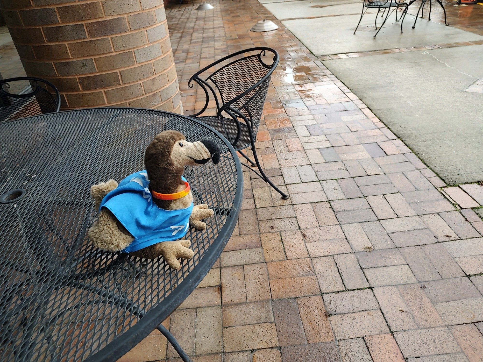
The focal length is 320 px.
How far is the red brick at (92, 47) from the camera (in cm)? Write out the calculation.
Opposite edges: (69, 50), (110, 45)
True span: about 27.3 cm
Span in pixels = sqrt((110 - 69)^2 + (50 - 45)^2) = 41 px
Depth = focal length * true span / span in pixels = 320 * 27.3 / 41 = 213.1 cm
